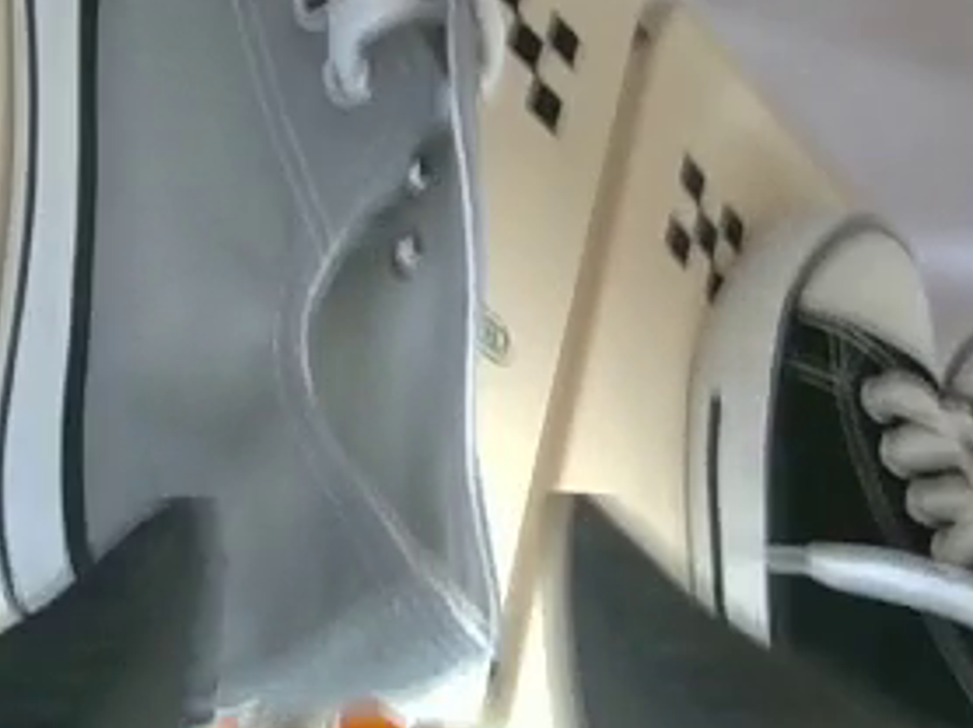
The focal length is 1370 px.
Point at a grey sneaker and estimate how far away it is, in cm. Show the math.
Position in the image: (253, 54)
Edges: (20, 130), (471, 135)
Size in pixels = sqrt((471 - 20)^2 + (135 - 130)^2) = 451 px
Actual size: about 7.9 cm
Distance from the camera = focal length * actual size / size in pixels = 1370 * 7.9 / 451 = 24.0 cm
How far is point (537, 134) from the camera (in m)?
0.367
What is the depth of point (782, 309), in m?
0.397
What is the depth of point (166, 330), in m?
0.220
